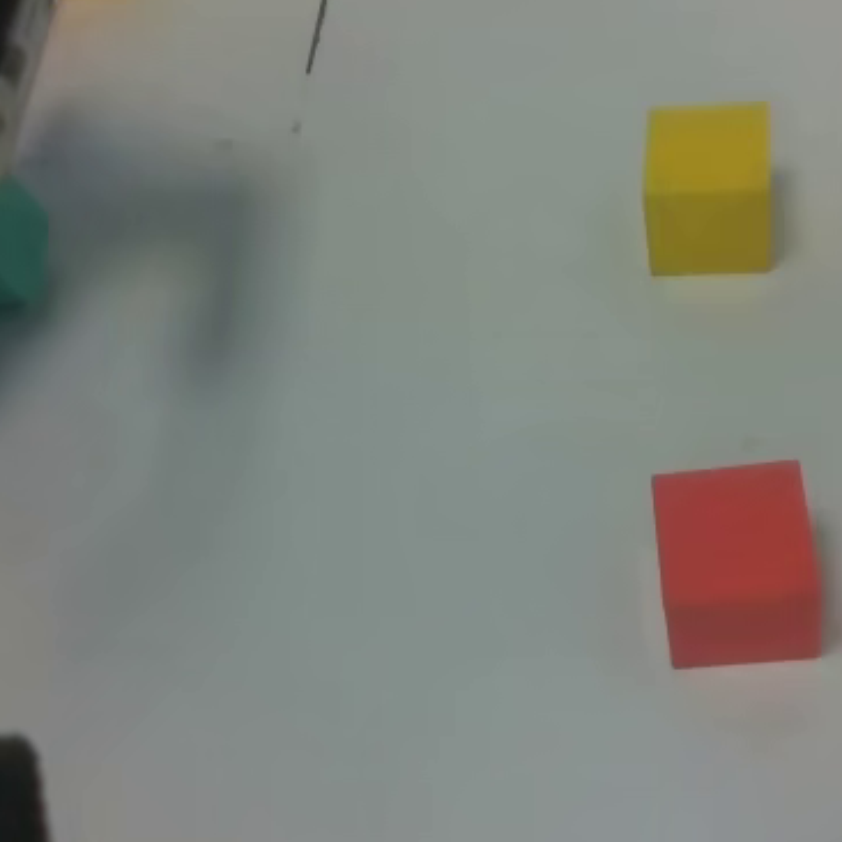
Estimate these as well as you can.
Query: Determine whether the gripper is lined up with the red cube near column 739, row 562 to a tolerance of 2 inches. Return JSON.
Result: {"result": false}
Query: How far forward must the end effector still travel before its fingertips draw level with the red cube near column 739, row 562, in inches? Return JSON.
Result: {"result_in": 8.7}
